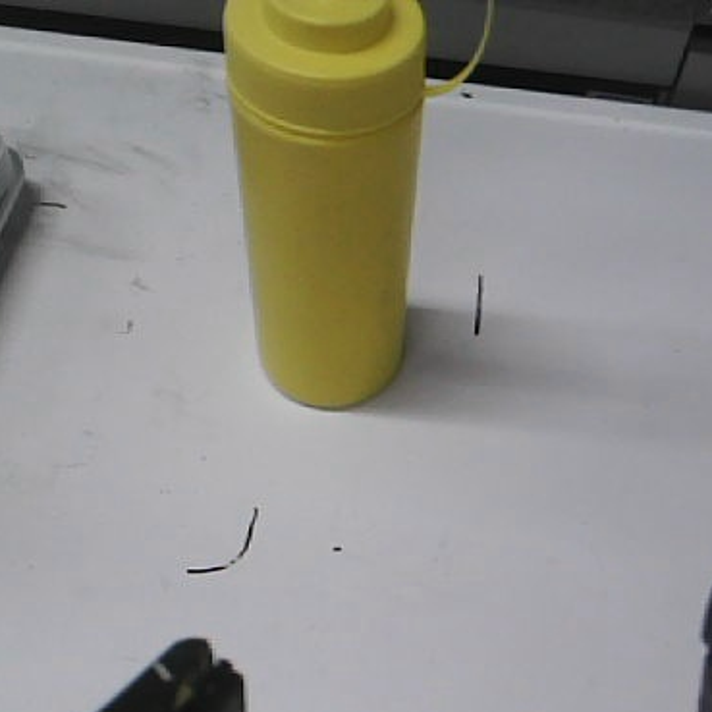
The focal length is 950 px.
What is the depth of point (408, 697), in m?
0.340
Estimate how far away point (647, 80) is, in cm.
54.1
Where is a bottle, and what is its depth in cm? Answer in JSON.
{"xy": [323, 72], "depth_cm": 27.3}
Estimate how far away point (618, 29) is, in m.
0.516
